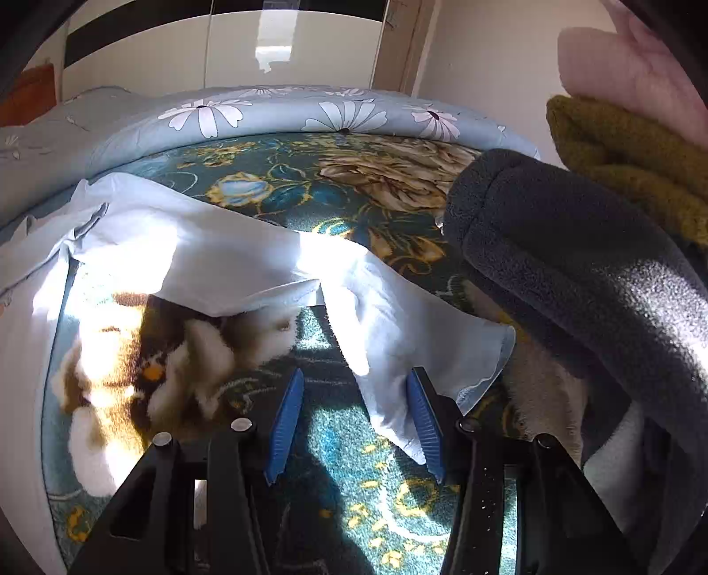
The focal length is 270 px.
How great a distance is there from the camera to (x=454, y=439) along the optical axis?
71 millimetres

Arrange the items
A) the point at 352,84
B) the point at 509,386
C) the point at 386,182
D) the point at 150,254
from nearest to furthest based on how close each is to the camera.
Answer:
the point at 509,386 < the point at 150,254 < the point at 386,182 < the point at 352,84

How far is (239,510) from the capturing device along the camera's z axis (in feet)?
0.143

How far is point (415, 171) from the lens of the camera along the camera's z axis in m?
0.333

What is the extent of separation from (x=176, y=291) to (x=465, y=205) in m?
0.164

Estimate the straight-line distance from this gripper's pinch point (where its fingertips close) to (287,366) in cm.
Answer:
3.3

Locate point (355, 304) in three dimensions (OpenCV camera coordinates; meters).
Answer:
(0.001, 0.000, 0.143)

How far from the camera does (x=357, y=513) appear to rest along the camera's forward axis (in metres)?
0.083

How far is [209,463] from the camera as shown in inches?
2.22

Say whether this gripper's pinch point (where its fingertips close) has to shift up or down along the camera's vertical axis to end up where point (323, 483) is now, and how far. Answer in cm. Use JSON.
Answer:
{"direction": "down", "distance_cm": 3.4}

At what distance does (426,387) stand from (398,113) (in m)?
0.525

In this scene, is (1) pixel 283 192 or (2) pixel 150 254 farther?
(1) pixel 283 192

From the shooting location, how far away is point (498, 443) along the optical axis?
0.064 m

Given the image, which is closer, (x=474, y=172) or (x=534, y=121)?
(x=474, y=172)

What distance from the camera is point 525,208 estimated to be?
7.8 cm

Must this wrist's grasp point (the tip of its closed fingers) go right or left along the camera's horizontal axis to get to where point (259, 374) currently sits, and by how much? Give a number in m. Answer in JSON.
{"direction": "left", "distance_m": 0.045}

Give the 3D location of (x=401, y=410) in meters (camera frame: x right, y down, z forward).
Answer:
(0.021, 0.047, 0.112)

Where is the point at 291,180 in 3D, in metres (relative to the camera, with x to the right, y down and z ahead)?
(-0.065, -0.131, 0.260)

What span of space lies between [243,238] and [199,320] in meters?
0.068

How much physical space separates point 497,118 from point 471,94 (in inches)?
17.37

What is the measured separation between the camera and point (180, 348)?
120 millimetres

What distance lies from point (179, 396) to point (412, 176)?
0.337 metres

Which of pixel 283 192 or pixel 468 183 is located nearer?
pixel 468 183

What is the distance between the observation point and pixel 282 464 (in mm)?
73

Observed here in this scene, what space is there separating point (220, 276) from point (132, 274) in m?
0.076

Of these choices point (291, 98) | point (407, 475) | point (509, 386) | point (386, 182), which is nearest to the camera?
point (407, 475)

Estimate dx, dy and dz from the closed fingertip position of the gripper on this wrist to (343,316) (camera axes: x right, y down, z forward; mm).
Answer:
(-6, -31, 11)
